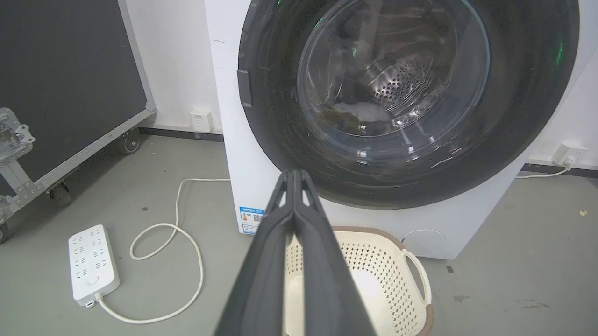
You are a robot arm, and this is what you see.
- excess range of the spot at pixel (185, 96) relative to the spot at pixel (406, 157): 647mm
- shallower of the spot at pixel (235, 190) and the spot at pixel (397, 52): the spot at pixel (397, 52)
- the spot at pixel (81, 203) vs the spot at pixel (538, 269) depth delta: 182mm
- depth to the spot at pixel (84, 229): 718mm
